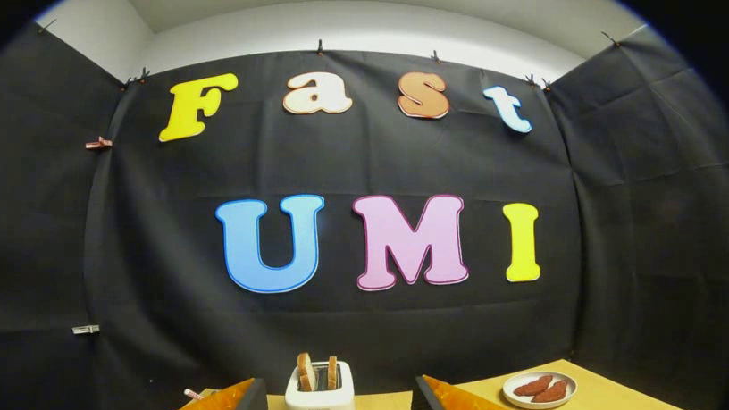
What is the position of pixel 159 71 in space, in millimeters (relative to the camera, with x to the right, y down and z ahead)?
(-841, -734, 909)

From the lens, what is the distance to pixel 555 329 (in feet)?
2.74

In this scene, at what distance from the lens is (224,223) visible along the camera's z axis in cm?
75.0

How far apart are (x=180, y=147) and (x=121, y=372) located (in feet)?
2.87

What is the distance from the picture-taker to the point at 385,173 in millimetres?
876

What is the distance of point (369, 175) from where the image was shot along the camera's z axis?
0.86 m

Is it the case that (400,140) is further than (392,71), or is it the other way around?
(392,71)

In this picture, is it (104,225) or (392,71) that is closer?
(104,225)

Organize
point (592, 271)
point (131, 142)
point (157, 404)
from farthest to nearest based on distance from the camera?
point (592, 271)
point (131, 142)
point (157, 404)

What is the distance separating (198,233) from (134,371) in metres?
0.56

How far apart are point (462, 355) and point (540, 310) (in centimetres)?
35.8

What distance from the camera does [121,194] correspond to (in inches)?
28.33

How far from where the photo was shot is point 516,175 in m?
0.98

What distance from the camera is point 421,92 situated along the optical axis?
1.04 m

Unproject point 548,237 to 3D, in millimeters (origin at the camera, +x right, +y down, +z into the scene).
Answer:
(685, 98, 930)

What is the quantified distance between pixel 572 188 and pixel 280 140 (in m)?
1.16

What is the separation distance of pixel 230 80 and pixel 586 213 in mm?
1511

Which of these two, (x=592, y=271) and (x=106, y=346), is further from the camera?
(x=592, y=271)

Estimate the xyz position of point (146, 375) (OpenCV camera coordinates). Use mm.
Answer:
(-669, 553, 554)

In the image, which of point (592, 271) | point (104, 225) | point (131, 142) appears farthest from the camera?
point (592, 271)

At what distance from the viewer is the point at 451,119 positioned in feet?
3.31

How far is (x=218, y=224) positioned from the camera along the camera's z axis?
74.8 cm

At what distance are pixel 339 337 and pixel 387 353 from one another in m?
0.15
